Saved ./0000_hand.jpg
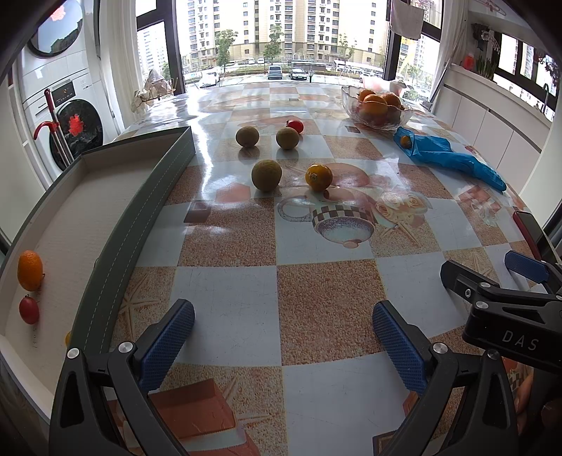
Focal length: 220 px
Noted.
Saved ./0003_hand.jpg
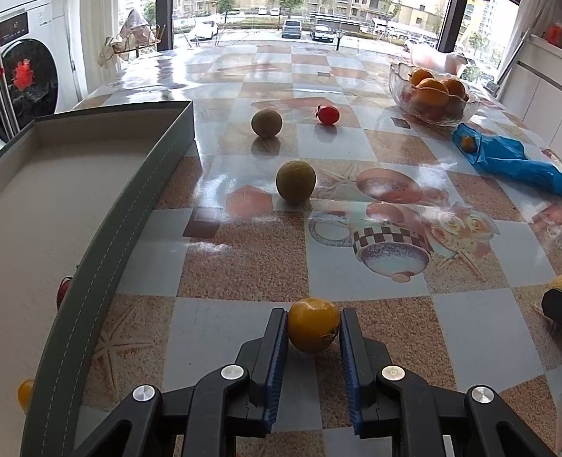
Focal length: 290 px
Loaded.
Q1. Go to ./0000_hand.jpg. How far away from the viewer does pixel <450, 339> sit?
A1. It's about 9.7 cm away.

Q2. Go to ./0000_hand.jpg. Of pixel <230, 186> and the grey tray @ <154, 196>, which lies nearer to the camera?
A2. Looks like the grey tray @ <154, 196>.

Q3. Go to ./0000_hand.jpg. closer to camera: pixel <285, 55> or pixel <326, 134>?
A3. It's pixel <326, 134>.

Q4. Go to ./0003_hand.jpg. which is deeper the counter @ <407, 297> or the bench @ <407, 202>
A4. Farther: the bench

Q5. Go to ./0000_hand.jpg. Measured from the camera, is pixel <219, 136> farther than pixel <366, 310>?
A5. Yes

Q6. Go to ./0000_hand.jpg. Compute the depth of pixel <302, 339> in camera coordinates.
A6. It's roughly 10.5 cm from the lens.

